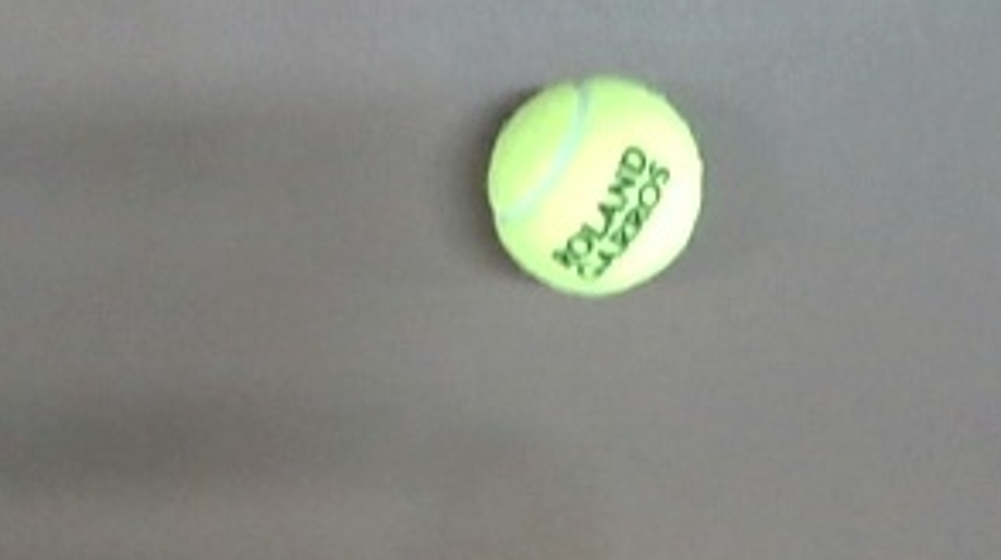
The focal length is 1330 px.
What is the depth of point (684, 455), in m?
0.487
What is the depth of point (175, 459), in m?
0.483
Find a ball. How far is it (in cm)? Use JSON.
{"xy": [596, 182], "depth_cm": 39.8}
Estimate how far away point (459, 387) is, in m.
0.478
